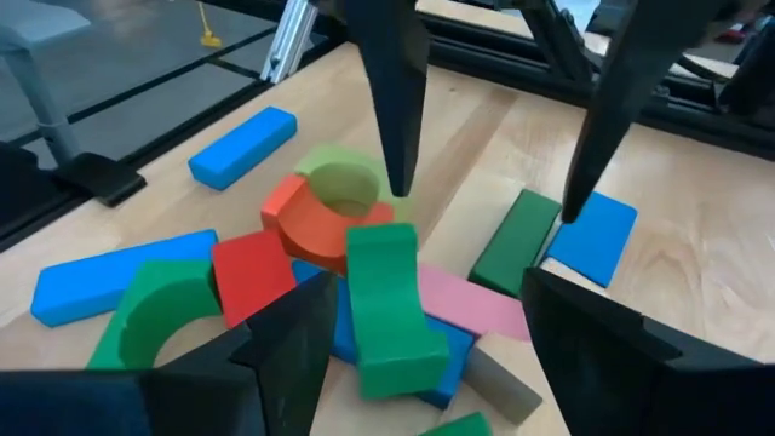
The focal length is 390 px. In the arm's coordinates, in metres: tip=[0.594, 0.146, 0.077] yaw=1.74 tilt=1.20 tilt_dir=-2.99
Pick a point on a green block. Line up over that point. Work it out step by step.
Green block: pixel (402, 350)
Spot straight below the gripper: (418, 347)
Offset right in the image: about -0.005 m
Offset up in the image: about -0.001 m
Image right, in the arm's axes = (cos(yaw), sin(yaw)) = (cos(1.74), sin(1.74)) = (-0.168, 0.986)
Image up, in the arm's axes = (-sin(yaw), cos(yaw)) = (-0.986, -0.168)
Move = offset right * image right + offset up * image up = -0.005 * (-0.168, 0.986) + (-0.001) * (-0.986, -0.168) = (0.002, -0.005) m
New position = tip + move = (0.594, 0.146) + (0.002, -0.005) = (0.596, 0.141) m
Distance to move = sqrt(0.002^2 + (-0.005)^2) = 0.005 m
Lined up to begin with (within 0.02 m)? 0.005 < 0.02, so yes
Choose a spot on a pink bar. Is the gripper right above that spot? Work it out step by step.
Pink bar: pixel (477, 309)
Spot straight below the gripper: (418, 347)
Offset right in the image: about 0.030 m
Offset up in the image: about 0.032 m
Image right, in the arm's axes = (cos(yaw), sin(yaw)) = (cos(1.74), sin(1.74)) = (-0.168, 0.986)
Image up, in the arm's axes = (-sin(yaw), cos(yaw)) = (-0.986, -0.168)
Move = offset right * image right + offset up * image up = 0.030 * (-0.168, 0.986) + 0.032 * (-0.986, -0.168) = (-0.037, 0.024) m
New position = tip + move = (0.594, 0.146) + (-0.037, 0.024) = (0.557, 0.170) m
Distance to move = sqrt((-0.037)^2 + 0.024^2) = 0.044 m
Lined up (within 0.02 m)? 0.044 >= 0.02, so no
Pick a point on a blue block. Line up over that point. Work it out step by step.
Blue block: pixel (237, 151)
Spot straight below the gripper: (418, 347)
Offset right in the image: about -0.104 m
Offset up in the image: about 0.140 m
Image right, in the arm's axes = (cos(yaw), sin(yaw)) = (cos(1.74), sin(1.74)) = (-0.168, 0.986)
Image up, in the arm's axes = (-sin(yaw), cos(yaw)) = (-0.986, -0.168)
Move = offset right * image right + offset up * image up = -0.104 * (-0.168, 0.986) + 0.140 * (-0.986, -0.168) = (-0.121, -0.126) m
New position = tip + move = (0.594, 0.146) + (-0.121, -0.126) = (0.473, 0.020) m
Distance to move = sqrt((-0.121)^2 + (-0.126)^2) = 0.175 m
Lined up to begin with (within 0.02 m)? 0.175 >= 0.02, so no
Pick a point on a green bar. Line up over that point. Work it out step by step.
Green bar: pixel (475, 419)
Spot straight below the gripper: (418, 347)
Offset right in the image: about 0.022 m
Offset up in the image: about -0.014 m
Image right, in the arm's axes = (cos(yaw), sin(yaw)) = (cos(1.74), sin(1.74)) = (-0.168, 0.986)
Image up, in the arm's axes = (-sin(yaw), cos(yaw)) = (-0.986, -0.168)
Move = offset right * image right + offset up * image up = 0.022 * (-0.168, 0.986) + (-0.014) * (-0.986, -0.168) = (0.010, 0.024) m
New position = tip + move = (0.594, 0.146) + (0.010, 0.024) = (0.604, 0.170) m
Distance to move = sqrt(0.010^2 + 0.024^2) = 0.026 m
Lined up to begin with (within 0.02 m)? 0.026 >= 0.02, so no
